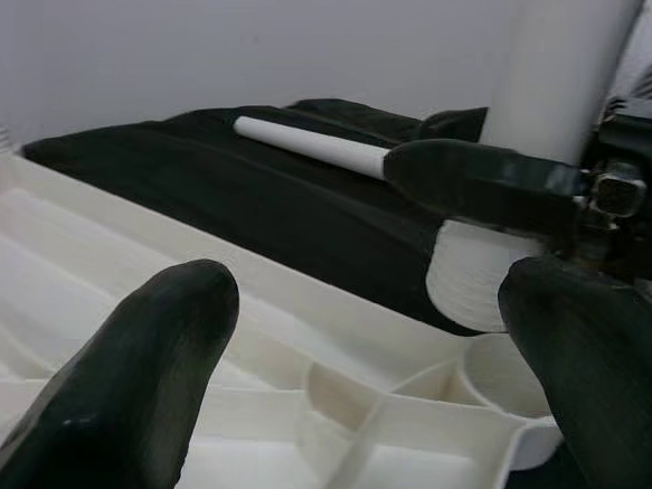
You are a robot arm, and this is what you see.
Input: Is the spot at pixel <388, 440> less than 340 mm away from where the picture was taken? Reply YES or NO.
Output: YES
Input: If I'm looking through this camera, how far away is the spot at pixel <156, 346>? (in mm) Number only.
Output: 67
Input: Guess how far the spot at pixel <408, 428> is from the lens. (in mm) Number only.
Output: 194
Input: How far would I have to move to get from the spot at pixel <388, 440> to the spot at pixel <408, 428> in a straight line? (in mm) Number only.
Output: 11
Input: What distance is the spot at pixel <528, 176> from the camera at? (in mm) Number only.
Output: 138
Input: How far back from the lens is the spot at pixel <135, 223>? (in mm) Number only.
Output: 322
